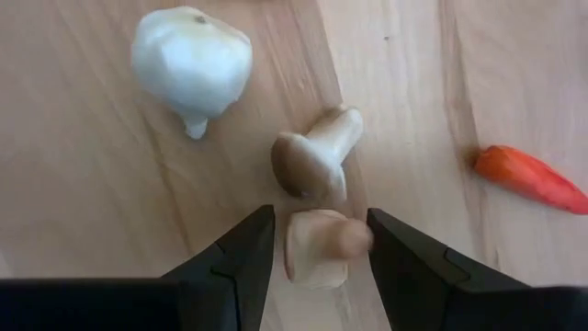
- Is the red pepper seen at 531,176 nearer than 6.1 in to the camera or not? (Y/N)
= Y
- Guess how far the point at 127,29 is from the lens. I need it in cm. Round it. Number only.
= 10
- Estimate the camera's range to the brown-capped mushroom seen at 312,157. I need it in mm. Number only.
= 95
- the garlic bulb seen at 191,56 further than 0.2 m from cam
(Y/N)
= N
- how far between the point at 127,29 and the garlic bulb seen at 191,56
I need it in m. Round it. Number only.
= 0.04
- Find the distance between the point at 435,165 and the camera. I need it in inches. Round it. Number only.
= 4
